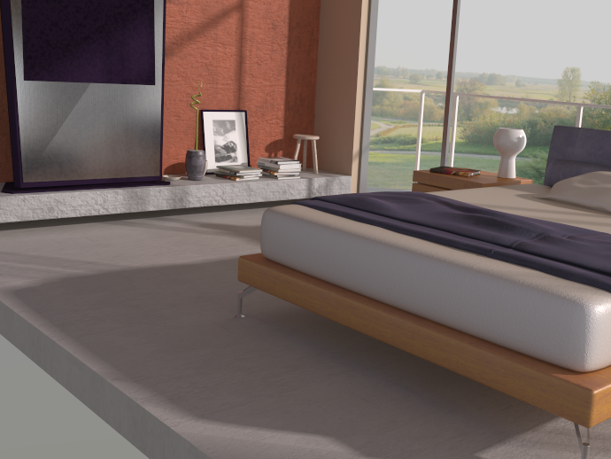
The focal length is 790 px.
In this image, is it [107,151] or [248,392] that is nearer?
[248,392]

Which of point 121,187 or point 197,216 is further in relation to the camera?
point 197,216

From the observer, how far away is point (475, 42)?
23344mm

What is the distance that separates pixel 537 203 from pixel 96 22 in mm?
3352

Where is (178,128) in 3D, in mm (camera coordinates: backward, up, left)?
(-6675, 847, 1065)

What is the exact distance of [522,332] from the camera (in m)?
2.63

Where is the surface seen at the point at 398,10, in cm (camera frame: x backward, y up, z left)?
(-2321, 657, -277)

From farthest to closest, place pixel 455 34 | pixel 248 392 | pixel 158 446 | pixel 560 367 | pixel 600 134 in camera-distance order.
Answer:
pixel 455 34
pixel 600 134
pixel 248 392
pixel 158 446
pixel 560 367

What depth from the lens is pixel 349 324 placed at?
3.27 m

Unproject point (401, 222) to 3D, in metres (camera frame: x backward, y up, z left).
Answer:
(-3.48, 0.03, -0.43)

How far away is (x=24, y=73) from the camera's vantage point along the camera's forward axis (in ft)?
17.7

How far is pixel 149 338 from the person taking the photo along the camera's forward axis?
3.59 metres

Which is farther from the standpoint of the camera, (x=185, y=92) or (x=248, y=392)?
(x=185, y=92)

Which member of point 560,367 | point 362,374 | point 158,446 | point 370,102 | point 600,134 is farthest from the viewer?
point 370,102

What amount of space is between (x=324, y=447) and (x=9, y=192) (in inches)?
142

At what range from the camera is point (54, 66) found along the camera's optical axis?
5.50 meters

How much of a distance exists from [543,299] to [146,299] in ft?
7.41

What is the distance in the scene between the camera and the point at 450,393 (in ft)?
10.2

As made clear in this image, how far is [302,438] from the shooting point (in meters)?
2.69

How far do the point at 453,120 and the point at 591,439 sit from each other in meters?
4.91

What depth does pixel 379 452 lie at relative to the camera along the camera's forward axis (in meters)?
2.61

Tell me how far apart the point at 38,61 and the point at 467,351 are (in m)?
3.89

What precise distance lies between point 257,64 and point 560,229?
13.7 feet
